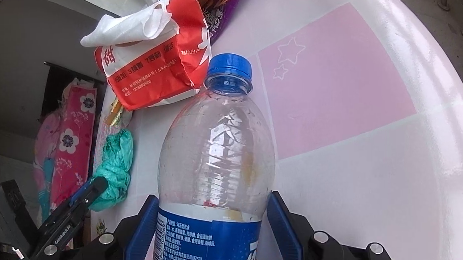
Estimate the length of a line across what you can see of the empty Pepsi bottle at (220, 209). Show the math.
Actual size ≈ 5.3 cm
Endpoints: (159, 204), (263, 213)
Apparent size = sqrt((263 - 159)^2 + (213 - 204)^2) = 104 px
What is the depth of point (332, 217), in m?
0.098
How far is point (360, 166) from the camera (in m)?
0.094
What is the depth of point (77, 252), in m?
0.064
